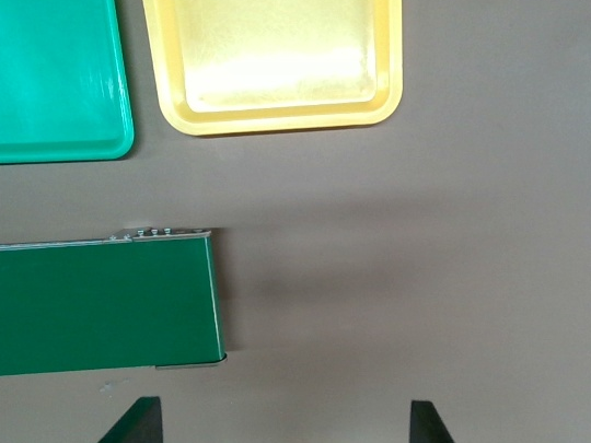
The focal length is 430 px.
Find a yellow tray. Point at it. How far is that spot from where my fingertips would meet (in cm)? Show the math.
Where the fingertips would meet: pixel (290, 410), depth ≈ 16.4 cm
Yellow tray: pixel (247, 62), depth ≈ 47.2 cm
Forward = object depth - fingertip depth = 47.2 - 16.4 = 30.8 cm
Right of the fingertips ≈ -6.8 cm
Down from the fingertips ≈ -27.7 cm
Straight-line distance = √(forward² + right² + down²) = √(30.8² + (-6.8)² + (-27.7)²) = 42.0 cm
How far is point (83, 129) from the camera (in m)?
0.483
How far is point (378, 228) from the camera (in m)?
0.532
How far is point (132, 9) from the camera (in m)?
0.453
